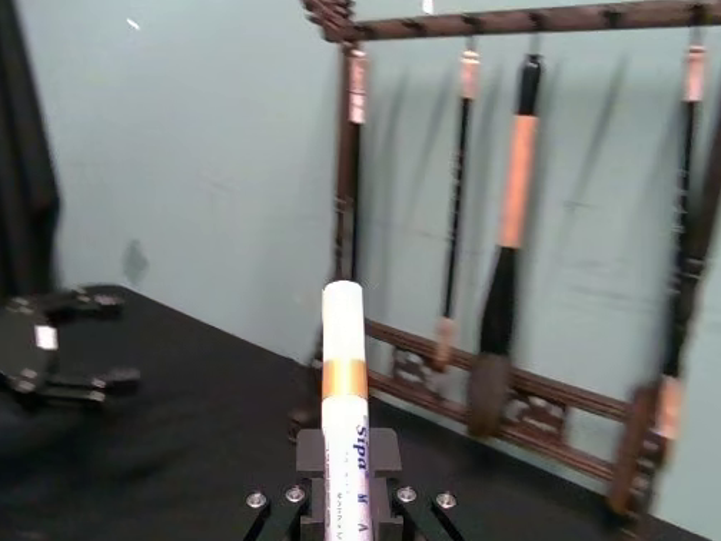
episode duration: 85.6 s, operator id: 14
- Q: distance between the marker at column 345, row 417 and the point at column 354, row 442? Answer in a sentence.
- The distance separating the marker at column 345, row 417 and the point at column 354, row 442 is roughly 0.8 centimeters.
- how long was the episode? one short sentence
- The episode lasted 85.6 s.
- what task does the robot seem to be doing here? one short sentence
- It seems to be handling a marker near a rack of hanging brushes.
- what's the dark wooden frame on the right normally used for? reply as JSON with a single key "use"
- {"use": "hanging brushes"}
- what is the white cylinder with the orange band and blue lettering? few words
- a marker pen
